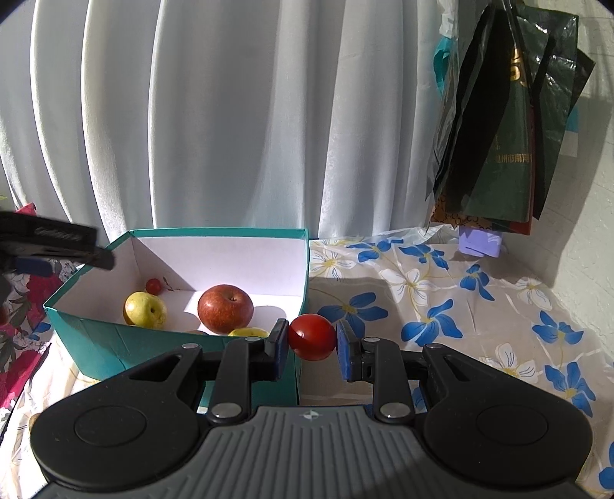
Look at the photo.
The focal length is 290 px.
the point at (180, 139) or the teal box at (96, 338) nearer to camera
the teal box at (96, 338)
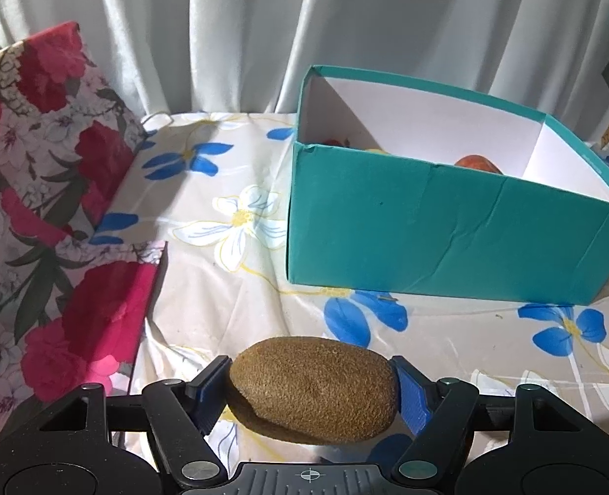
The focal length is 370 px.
the brown kiwi at (312, 390) or the red floral cushion at (12, 195) nearer to camera
the brown kiwi
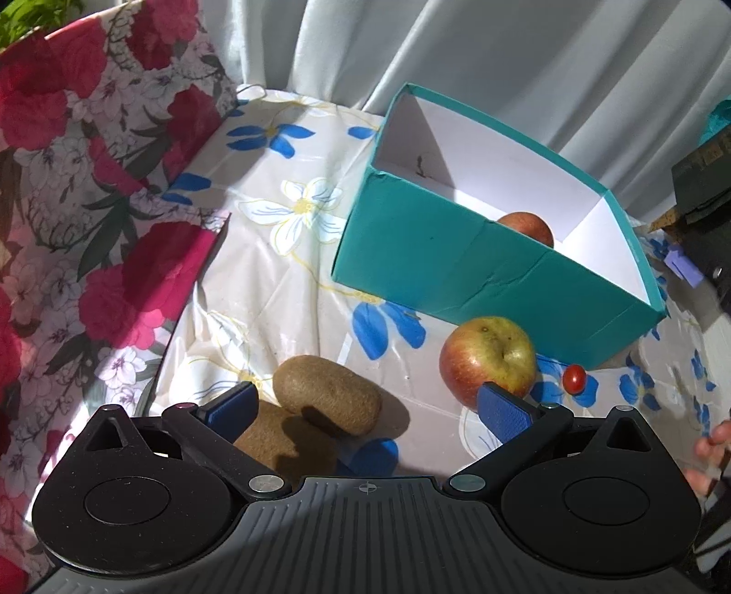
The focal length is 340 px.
the red-yellow apple at (487, 357) or the cherry tomato at (574, 379) nearer to camera
the red-yellow apple
